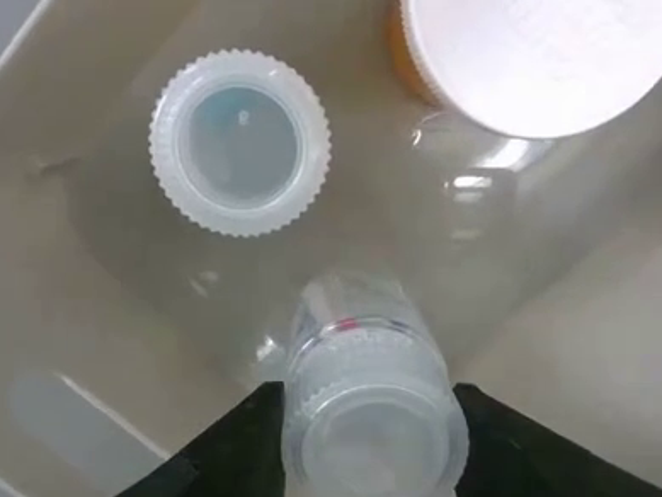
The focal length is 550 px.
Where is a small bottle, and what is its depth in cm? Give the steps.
Location: (375, 431)
Edge pixels: (286, 399), (455, 399)
Size in pixels = 455 - 286 = 169 px
Actual size ≈ 2.8 cm
Distance = focal length · actual size / size in pixels = 550 · 2.8 / 169 = 9.1 cm
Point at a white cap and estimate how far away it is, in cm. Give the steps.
Location: (239, 126)
Edge pixels: (239, 51), (239, 235)
Size in pixels = 235 - 51 = 184 px
Actual size ≈ 3.1 cm
Distance = focal length · actual size / size in pixels = 550 · 3.1 / 184 = 9.3 cm
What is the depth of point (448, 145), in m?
0.16
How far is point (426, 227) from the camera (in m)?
0.17
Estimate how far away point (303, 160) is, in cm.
9.9
